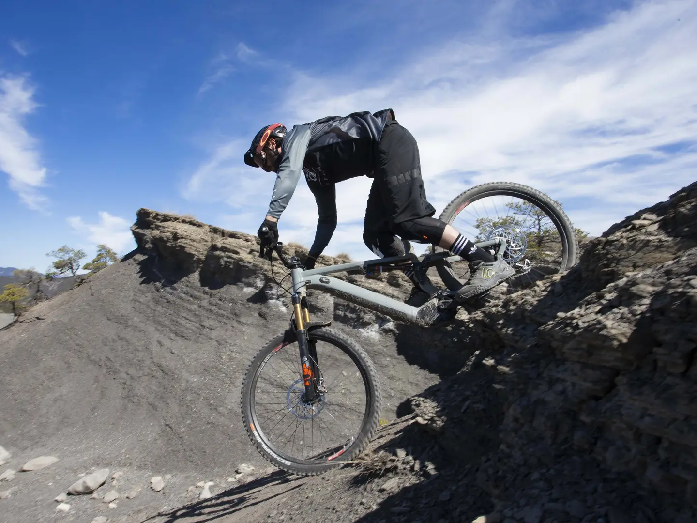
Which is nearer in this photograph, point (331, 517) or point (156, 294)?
point (331, 517)

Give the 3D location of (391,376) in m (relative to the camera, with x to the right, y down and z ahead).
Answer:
(0.73, 1.98, 8.48)

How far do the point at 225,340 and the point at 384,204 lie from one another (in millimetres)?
7090

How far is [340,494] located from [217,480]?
4728mm

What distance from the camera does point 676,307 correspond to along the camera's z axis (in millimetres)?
2008

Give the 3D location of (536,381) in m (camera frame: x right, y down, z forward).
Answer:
(1.00, 0.64, 2.68)

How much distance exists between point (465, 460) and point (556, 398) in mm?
766

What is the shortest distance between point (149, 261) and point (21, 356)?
147 inches

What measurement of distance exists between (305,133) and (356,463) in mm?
2506

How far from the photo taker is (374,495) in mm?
2967

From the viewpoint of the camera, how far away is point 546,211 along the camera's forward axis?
4.49 metres

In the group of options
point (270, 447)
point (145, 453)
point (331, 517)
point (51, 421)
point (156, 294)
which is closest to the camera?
point (331, 517)

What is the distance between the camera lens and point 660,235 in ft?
9.04

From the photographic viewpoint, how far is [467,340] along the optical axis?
7274 mm

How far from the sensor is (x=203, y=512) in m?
4.42

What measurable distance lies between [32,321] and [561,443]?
14072 mm

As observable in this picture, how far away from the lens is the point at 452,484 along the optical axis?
269cm

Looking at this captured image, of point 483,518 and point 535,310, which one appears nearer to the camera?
point 483,518

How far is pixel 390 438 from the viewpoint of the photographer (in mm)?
3792

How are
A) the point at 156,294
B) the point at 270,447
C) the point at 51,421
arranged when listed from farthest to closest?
the point at 156,294 > the point at 51,421 > the point at 270,447

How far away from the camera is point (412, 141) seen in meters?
3.97

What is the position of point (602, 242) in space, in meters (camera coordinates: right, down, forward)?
(1.55, -0.12, 3.08)

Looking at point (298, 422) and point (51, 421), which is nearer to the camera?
point (298, 422)
